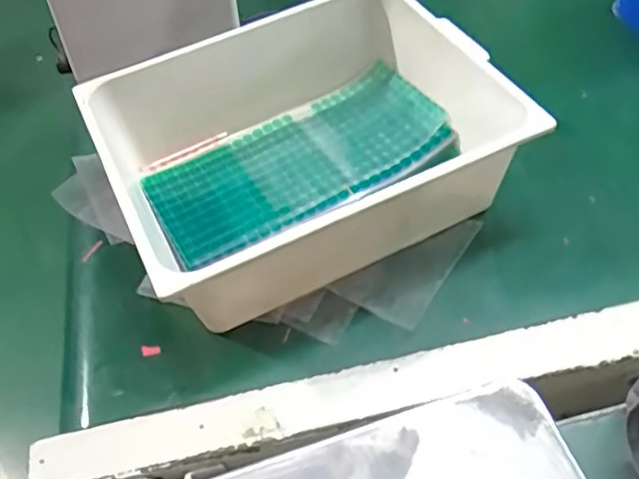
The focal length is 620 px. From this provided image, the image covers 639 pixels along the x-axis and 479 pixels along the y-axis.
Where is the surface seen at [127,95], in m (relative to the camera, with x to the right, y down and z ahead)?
(-0.212, -0.159, 0.685)

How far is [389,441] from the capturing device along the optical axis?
0.361 m

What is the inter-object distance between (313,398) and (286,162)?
10.43 inches

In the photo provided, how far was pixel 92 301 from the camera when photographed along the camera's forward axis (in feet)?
1.948

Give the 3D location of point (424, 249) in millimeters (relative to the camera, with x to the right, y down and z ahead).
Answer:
(100, 10, 598)

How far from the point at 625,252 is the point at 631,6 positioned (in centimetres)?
37.8

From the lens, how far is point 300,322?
22.24 inches

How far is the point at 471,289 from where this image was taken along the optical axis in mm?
567

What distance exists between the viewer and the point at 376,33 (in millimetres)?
727

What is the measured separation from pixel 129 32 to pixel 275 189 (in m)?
0.302

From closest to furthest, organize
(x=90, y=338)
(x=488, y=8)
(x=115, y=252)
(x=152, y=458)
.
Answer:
(x=152, y=458), (x=90, y=338), (x=115, y=252), (x=488, y=8)

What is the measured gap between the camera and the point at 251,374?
529mm

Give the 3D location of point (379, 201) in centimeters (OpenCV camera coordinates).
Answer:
(4.7, -3.0, 49.6)

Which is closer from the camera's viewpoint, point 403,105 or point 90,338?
point 90,338

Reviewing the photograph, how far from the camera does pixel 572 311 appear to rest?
0.551 m

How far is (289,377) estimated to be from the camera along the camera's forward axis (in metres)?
0.525

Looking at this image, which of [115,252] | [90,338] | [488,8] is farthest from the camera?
[488,8]

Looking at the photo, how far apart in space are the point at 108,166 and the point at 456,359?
36.6 centimetres

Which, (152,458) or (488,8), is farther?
(488,8)

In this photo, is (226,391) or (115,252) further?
(115,252)

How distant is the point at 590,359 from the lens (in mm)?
514

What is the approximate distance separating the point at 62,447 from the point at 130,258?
0.195 meters

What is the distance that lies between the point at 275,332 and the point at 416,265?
0.476 ft
